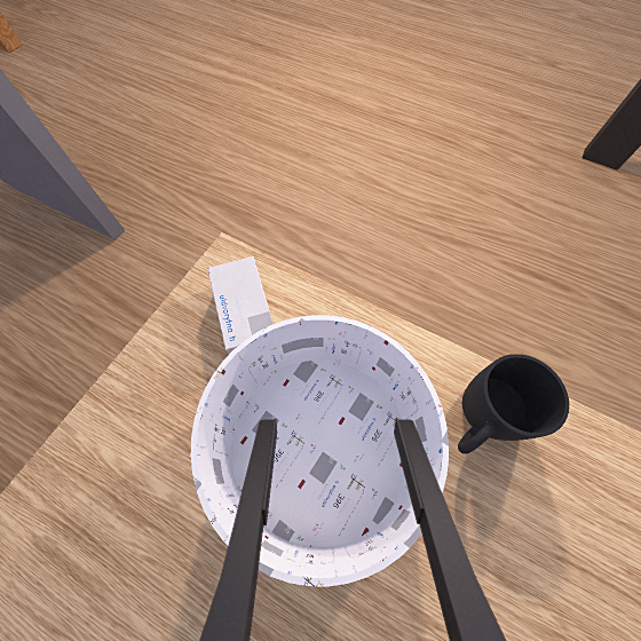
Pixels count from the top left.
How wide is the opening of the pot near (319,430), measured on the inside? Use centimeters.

Roughly 19.7 cm.

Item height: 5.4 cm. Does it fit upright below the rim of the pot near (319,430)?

Yes.

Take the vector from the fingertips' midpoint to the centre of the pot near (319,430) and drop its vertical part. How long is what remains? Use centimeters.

Roughly 1.8 cm.

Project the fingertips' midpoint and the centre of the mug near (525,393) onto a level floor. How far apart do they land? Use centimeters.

Roughly 20.2 cm.

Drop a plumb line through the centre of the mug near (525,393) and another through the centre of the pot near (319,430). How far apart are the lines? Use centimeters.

Roughly 20.5 cm.

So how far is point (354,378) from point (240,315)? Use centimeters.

Roughly 15.3 cm.

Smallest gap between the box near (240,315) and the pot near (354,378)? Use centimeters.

Roughly 2.1 cm.

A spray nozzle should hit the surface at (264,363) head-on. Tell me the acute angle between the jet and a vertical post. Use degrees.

Roughly 89°.

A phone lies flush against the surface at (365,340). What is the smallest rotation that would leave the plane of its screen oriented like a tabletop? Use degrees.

Roughly 90°.

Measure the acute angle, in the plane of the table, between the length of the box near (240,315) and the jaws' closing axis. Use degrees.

Roughly 72°.

